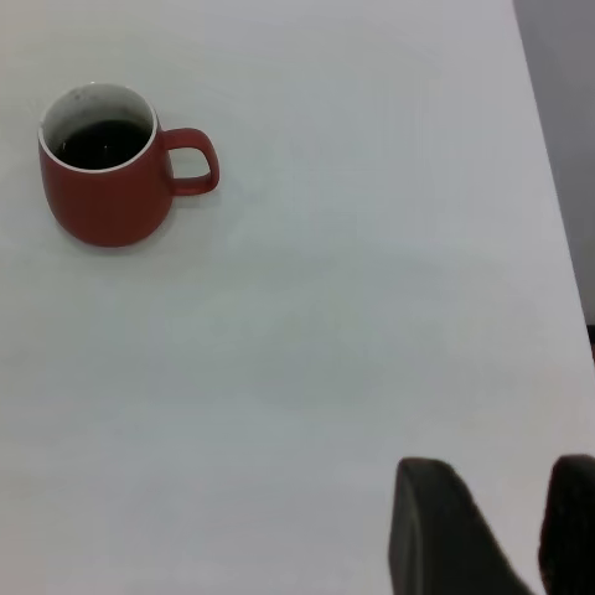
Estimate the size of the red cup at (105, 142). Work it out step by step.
Real size ≈ 11.2 cm
Edge pixels: (69, 92), (162, 220)
Size in pixels = √((162 − 69)² + (220 − 92)²) = 158 px
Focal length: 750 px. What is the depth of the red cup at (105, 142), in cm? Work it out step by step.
Distance = focal length × real size / size in pixels = 750 × 11.2 / 158 = 53.2 cm
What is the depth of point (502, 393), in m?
0.51
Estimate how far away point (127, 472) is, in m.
0.48
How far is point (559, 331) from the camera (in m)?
0.53
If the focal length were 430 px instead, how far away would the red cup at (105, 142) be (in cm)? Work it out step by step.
Distance = focal length × real size / size in pixels = 430 × 11.2 / 158 = 30.5 cm
